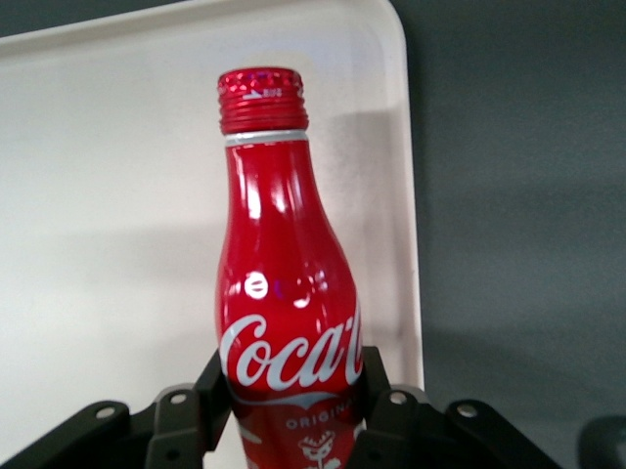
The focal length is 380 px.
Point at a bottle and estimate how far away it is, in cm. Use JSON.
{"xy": [288, 317], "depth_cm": 10.5}
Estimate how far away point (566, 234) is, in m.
0.17
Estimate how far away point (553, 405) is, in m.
0.18
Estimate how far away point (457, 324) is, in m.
0.18
